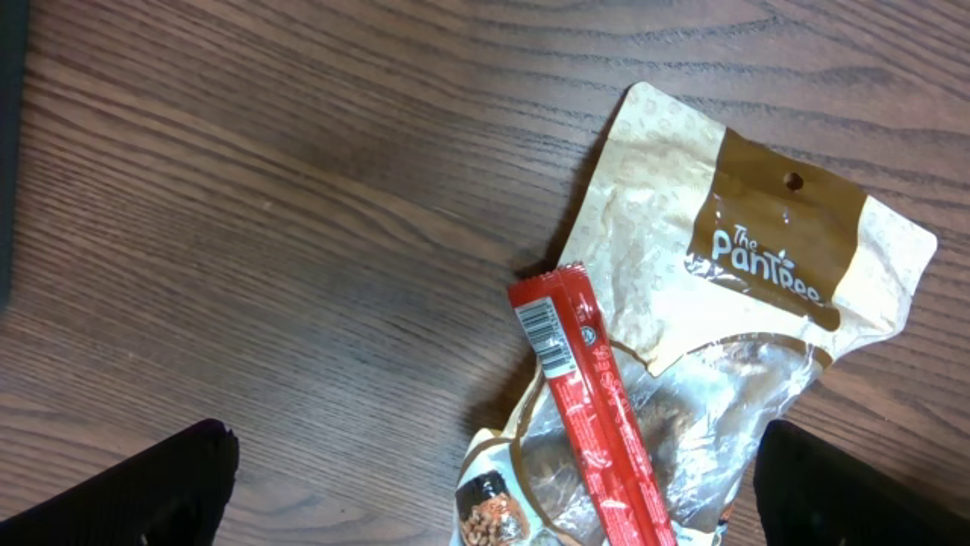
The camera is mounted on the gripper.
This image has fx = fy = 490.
Prompt: Looking through the back of a transparency of this image, is the beige snack pouch located at column 755, row 266 on the right or left of the red snack stick located at column 553, row 301?
Response: left

Prompt: A puck slides from the beige snack pouch located at column 755, row 266 horizontally toward the left border of the image. Will it go over the image's central vertical line?
Response: yes

